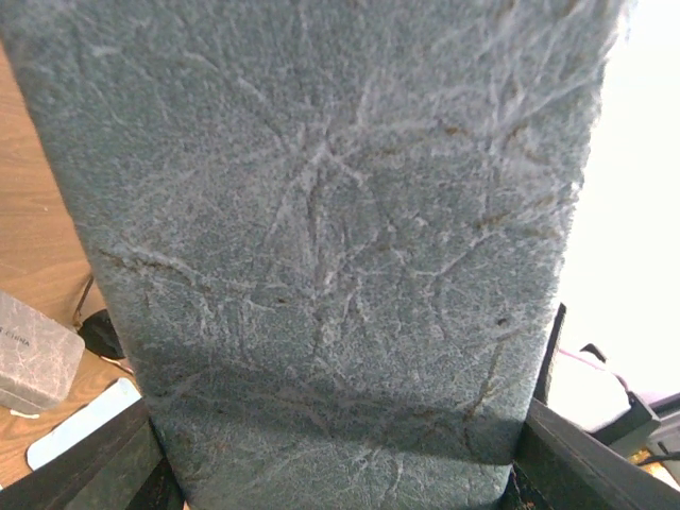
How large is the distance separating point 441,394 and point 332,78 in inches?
1.99

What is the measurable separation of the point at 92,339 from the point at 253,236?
1.403 ft

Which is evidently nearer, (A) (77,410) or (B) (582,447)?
(B) (582,447)

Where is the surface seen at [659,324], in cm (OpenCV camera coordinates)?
(54.2, 11.0, 69.7)

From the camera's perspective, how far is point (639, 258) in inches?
27.01

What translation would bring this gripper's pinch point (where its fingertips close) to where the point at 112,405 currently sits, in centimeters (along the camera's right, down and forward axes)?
(-22.3, 10.9, 31.1)

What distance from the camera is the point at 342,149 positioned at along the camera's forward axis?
51mm

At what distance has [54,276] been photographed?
1.386 feet

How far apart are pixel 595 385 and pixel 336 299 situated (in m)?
0.396

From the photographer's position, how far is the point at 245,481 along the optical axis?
8.0 cm

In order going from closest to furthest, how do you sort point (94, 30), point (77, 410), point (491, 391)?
point (94, 30) < point (491, 391) < point (77, 410)

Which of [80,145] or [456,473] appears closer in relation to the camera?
[80,145]

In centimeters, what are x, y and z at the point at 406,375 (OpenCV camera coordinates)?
(1.1, 1.8, 6.6)

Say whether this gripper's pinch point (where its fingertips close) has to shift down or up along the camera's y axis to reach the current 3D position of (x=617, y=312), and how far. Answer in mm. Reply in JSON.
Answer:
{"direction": "down", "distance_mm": 57}

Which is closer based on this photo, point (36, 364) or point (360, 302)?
point (360, 302)

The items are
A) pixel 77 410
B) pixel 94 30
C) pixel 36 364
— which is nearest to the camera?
pixel 94 30

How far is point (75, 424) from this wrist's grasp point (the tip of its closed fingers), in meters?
0.371

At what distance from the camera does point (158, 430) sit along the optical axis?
7.6 cm

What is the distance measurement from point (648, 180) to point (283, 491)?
0.788 m

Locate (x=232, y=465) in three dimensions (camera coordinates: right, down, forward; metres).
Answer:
(-0.020, 0.039, 0.079)

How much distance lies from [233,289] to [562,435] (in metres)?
0.057

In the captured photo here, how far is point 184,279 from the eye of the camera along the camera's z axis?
0.198 feet

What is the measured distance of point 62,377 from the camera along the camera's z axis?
336 millimetres

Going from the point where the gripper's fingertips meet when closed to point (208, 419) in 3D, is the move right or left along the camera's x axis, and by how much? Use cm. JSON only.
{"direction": "left", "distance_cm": 2.4}

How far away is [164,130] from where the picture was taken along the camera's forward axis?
0.168ft

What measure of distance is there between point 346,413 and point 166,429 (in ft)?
0.109

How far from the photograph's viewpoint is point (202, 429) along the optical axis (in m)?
0.075
